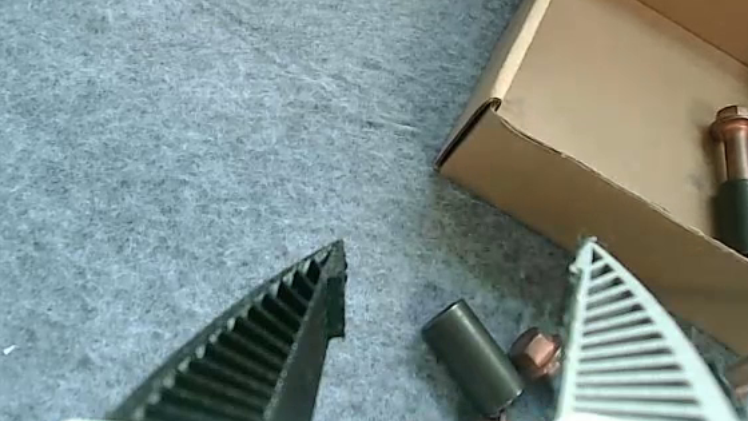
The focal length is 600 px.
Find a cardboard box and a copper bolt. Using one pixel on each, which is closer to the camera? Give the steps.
Cardboard box: pixel (651, 24), depth ≈ 29.5 cm
Copper bolt: pixel (733, 127), depth ≈ 26.0 cm
Comparison: 26.0 < 29.5
Closer: copper bolt
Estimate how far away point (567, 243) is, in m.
0.227
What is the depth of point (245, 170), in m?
0.214
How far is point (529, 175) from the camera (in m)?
0.204
